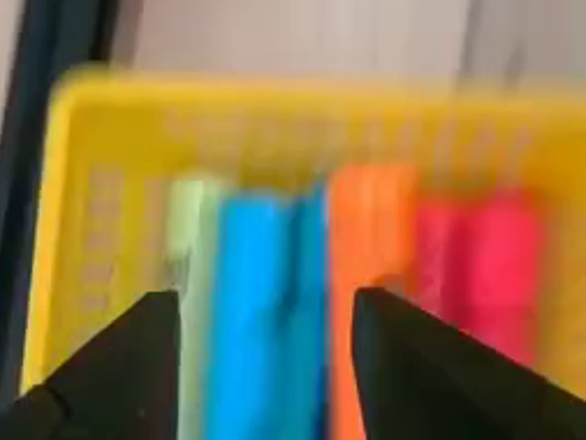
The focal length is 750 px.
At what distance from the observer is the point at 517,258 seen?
16.0 cm

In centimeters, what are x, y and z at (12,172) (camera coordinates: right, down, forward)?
(-7.7, -1.3, 19.7)

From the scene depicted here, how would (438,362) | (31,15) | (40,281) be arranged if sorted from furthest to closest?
(31,15) > (40,281) > (438,362)

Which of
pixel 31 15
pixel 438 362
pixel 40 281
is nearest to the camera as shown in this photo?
pixel 438 362

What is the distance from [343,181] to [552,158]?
4.1cm

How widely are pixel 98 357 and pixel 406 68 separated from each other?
0.135 m

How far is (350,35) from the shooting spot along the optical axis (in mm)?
196

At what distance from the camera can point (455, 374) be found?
0.081 metres

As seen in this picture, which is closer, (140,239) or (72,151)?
(72,151)

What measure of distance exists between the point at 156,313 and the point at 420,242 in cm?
8.4

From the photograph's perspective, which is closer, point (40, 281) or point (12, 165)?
point (40, 281)

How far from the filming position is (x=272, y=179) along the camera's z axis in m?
0.180

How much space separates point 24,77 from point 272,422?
4.42 inches

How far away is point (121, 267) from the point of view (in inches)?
6.82

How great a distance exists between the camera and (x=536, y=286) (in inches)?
6.35

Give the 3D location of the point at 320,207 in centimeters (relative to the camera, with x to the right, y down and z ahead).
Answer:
(0.6, -0.3, 16.8)

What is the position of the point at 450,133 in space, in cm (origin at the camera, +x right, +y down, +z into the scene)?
(2.9, -1.6, 14.6)

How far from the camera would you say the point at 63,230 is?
0.493 ft

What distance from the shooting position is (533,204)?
0.531ft

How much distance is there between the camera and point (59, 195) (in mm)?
149

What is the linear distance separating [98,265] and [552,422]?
11.6 cm

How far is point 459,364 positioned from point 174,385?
0.118ft
